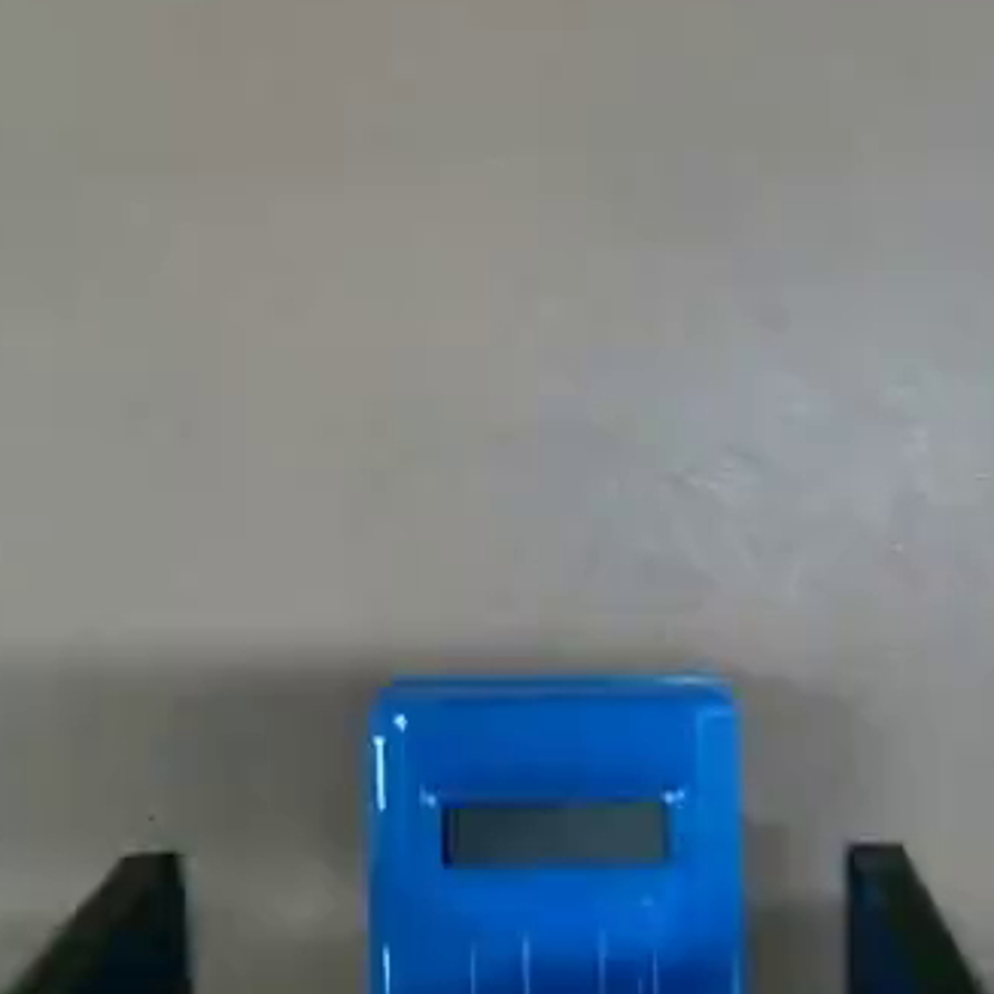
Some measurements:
Q1. How far above or below the gripper's pointing line is the eraser at pixel (560,931) in the wrist camera image?
A1. 0.3 inches down

Q2. Lateral shift needed to align the end effector with the eraser at pixel (560,931)?
A2. 0.2 inches right

Q3. Tell me the distance from the viewpoint to the eraser at pixel (560,931).
[a] 11.8 inches [b] 23.0 inches [c] 6.0 inches [d] 44.8 inches
A3. [c] 6.0 inches

